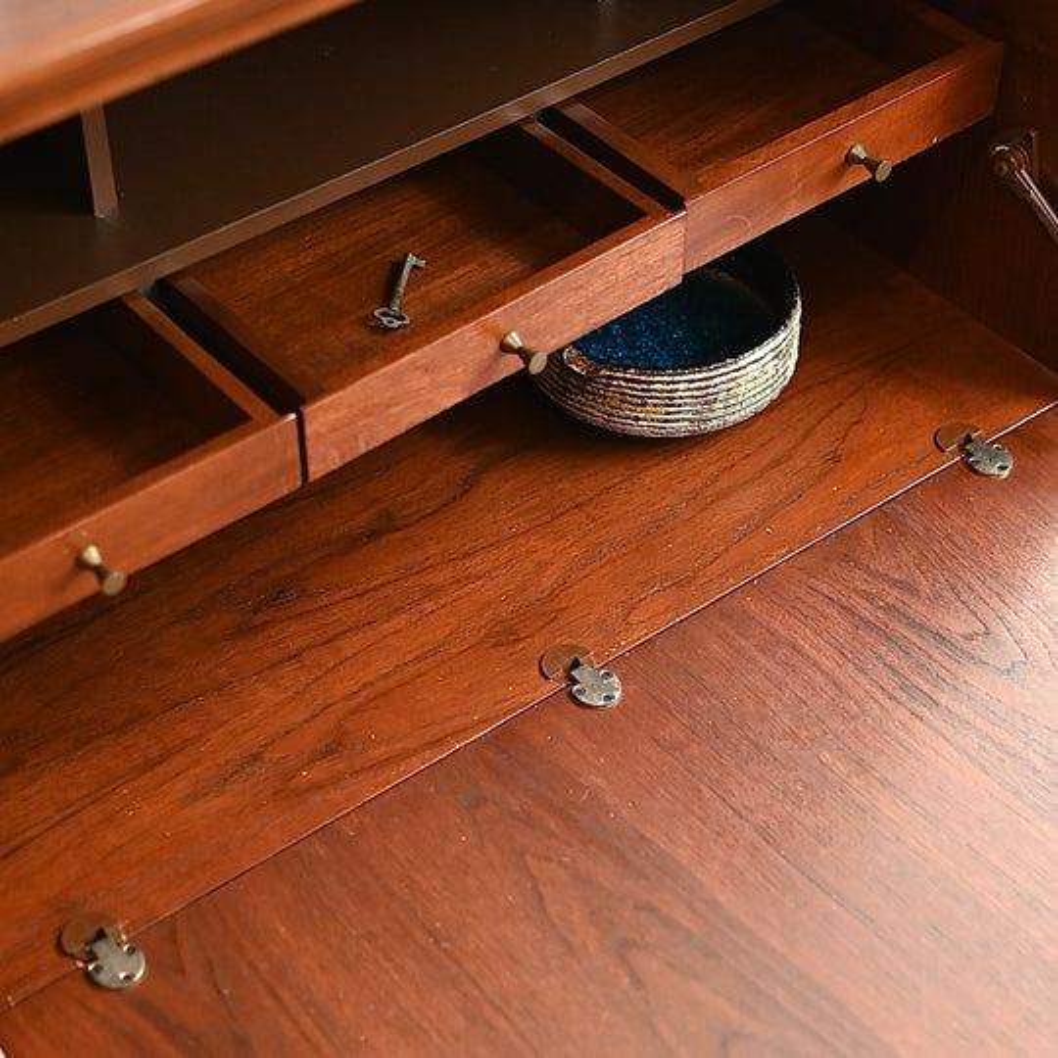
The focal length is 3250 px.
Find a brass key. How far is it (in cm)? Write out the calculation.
Pixel: (396, 296)
Opposite edges: (388, 326), (412, 253)
Size in the image = sqrt((412 - 388)^2 + (326 - 253)^2) = 77 px
True size ≈ 4.8 cm
Distance = focal length * true size / size in the image = 3250 * 4.8 / 77 = 202.6 cm
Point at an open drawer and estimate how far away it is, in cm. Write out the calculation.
Pixel: (457, 306)
Opposite edges: (222, 357), (680, 212)
Size in the image = sqrt((680 - 222)^2 + (357 - 212)^2) = 480 px
True size ≈ 30.6 cm
Distance = focal length * true size / size in the image = 3250 * 30.6 / 480 = 207.2 cm
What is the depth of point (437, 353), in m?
1.997
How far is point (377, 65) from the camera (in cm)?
211.0
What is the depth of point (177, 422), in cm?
198.7
